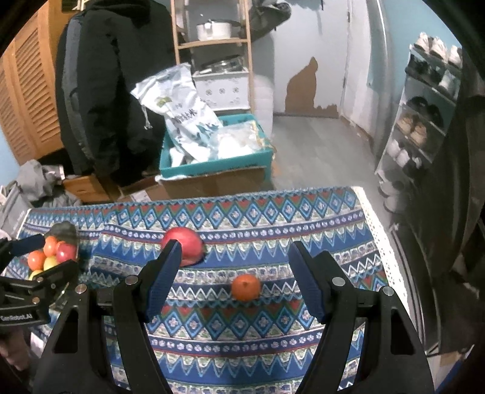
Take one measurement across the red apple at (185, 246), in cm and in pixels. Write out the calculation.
True size ≈ 7.0 cm
Endpoints: (169, 229), (199, 260)
Apparent size = √((199 − 169)² + (260 − 229)²) = 43 px
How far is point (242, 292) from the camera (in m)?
0.246
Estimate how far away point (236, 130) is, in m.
0.547
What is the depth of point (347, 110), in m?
1.395
